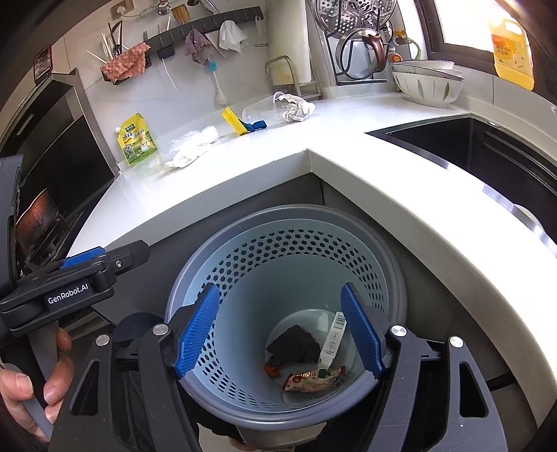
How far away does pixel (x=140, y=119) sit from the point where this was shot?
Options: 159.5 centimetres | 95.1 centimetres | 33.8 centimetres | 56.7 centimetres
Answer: 56.7 centimetres
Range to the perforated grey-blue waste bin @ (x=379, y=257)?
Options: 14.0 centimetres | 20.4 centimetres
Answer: 20.4 centimetres
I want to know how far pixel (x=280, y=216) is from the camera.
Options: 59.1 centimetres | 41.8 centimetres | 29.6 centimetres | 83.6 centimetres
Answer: 29.6 centimetres
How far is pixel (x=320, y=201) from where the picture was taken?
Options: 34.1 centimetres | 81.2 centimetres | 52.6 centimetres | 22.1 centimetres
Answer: 34.1 centimetres
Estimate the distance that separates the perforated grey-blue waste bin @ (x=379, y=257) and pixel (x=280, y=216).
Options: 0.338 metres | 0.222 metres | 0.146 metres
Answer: 0.146 metres
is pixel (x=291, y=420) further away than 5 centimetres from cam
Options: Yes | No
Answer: Yes
